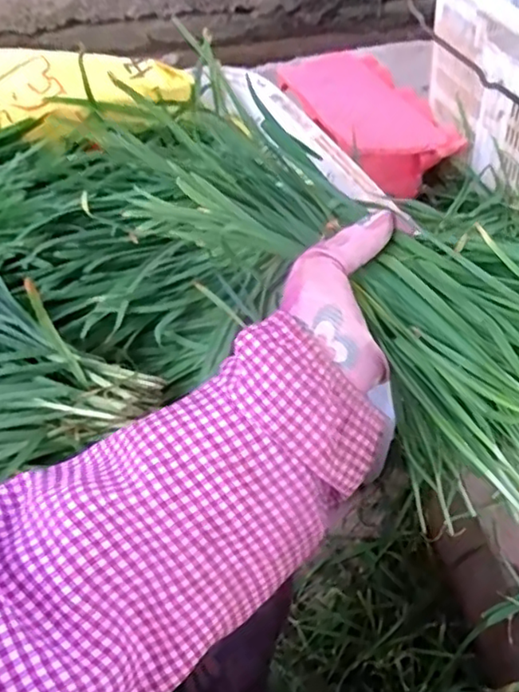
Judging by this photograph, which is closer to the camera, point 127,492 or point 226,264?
point 127,492

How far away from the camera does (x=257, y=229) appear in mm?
388

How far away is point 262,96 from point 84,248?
282 mm

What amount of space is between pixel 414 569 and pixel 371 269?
0.48 metres

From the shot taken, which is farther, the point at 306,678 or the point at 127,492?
the point at 306,678

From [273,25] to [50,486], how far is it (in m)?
1.78

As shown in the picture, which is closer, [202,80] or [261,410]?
[261,410]

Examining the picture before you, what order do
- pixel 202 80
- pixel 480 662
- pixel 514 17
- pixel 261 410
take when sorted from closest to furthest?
pixel 261 410, pixel 480 662, pixel 202 80, pixel 514 17

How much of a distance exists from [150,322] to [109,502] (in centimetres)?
26.0

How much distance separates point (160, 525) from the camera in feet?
1.14

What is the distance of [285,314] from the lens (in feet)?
1.13

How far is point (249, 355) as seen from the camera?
32.8 cm

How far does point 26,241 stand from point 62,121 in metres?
0.20

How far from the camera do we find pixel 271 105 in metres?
0.73

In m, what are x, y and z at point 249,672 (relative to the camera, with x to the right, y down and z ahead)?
(-0.006, 0.211, 0.371)

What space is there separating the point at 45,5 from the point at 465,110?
112.2 cm

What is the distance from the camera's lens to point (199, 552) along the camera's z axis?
347mm

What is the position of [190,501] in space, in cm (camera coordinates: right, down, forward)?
(-3.7, 9.1, 35.1)

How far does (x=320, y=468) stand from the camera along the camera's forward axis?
32.1cm

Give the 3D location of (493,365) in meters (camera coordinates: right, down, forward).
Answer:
(0.135, 0.012, 0.331)

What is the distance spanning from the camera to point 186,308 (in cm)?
59.6

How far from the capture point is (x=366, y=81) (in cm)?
123.2

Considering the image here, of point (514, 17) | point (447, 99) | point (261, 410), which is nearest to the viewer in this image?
point (261, 410)
